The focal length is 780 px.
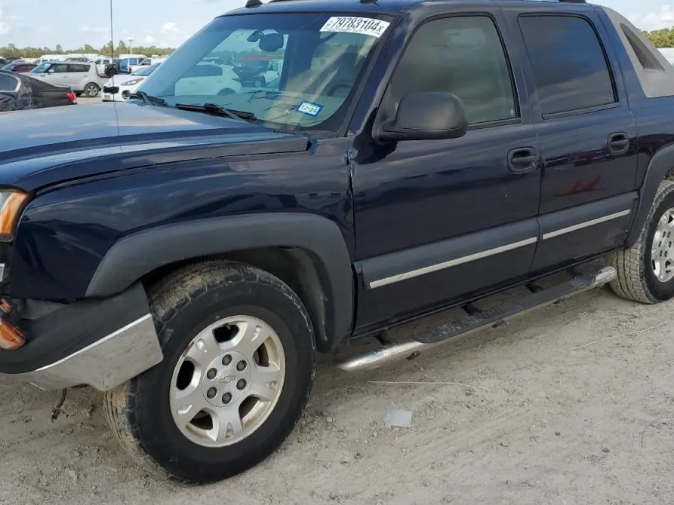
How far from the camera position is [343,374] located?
403 cm

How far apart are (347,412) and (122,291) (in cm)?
143

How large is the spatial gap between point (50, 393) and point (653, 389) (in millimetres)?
2954

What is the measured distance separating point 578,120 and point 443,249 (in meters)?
1.23

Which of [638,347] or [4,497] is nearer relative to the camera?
[4,497]

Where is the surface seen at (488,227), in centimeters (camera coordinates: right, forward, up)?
(72, 374, 12)

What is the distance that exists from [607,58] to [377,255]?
2.19 meters

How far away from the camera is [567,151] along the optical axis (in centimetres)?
405

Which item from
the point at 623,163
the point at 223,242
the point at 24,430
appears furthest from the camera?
the point at 623,163

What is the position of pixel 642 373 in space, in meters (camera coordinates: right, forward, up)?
(1.59, 4.20, -0.63)

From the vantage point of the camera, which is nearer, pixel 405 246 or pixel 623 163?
pixel 405 246

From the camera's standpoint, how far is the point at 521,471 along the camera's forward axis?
10.5ft

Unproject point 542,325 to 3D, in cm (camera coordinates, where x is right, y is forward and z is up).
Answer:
(125, 489, -45)

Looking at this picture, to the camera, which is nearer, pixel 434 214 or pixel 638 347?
pixel 434 214

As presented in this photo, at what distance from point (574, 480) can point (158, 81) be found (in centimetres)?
279

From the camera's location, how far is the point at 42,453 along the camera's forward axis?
3168mm

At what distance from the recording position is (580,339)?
4.67 m

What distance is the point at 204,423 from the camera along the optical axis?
3.04 m

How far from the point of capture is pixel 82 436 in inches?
131

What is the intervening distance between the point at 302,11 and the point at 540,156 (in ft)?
4.54

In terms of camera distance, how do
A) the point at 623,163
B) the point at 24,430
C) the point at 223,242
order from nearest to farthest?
the point at 223,242
the point at 24,430
the point at 623,163

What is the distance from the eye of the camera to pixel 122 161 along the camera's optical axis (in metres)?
2.61

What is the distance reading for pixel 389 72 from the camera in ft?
10.9
